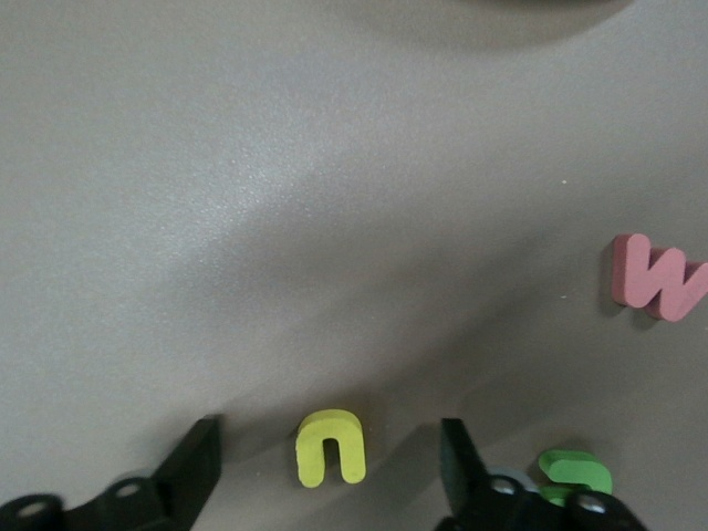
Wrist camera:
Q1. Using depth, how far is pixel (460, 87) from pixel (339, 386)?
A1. 110 mm.

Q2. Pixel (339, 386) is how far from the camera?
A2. 149 mm.

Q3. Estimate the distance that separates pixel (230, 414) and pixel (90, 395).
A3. 48 mm.

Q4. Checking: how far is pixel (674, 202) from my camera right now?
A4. 150 mm.

